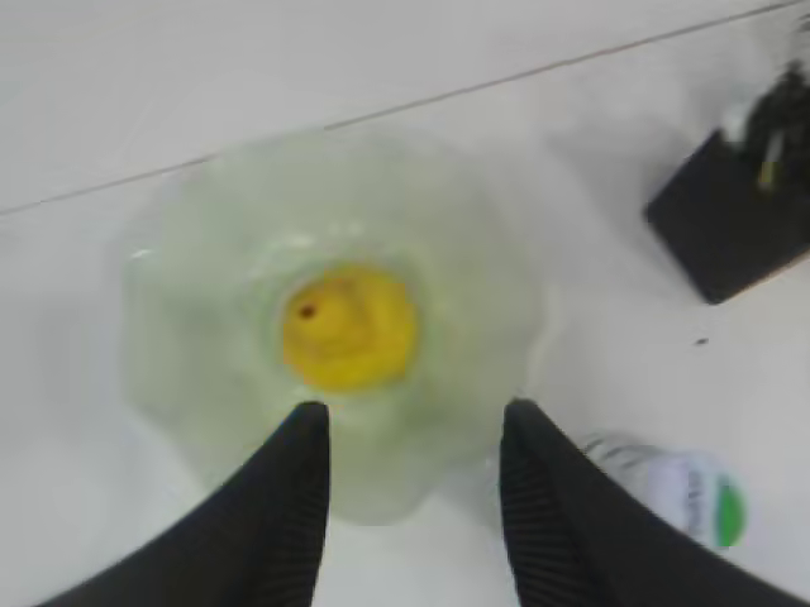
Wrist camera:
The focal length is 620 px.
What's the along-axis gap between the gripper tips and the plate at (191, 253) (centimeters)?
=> 22.1 cm
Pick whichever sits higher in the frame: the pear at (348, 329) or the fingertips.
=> The pear at (348, 329)
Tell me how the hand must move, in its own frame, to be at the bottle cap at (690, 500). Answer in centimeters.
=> 8.3 cm right, 5.5 cm down and 5.1 cm forward
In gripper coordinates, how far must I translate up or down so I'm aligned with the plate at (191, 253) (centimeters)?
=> 3.4 cm down
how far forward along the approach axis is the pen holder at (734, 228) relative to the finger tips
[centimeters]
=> 22.3 cm
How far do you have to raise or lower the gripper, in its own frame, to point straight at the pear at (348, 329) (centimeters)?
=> 5.2 cm down
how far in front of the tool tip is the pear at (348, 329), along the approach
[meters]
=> 0.163 m
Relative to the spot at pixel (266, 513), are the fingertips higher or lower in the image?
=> Higher
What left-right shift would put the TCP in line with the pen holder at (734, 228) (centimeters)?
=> 17.2 cm right
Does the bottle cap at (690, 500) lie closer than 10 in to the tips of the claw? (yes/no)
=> Yes
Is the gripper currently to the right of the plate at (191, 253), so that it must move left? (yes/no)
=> Yes
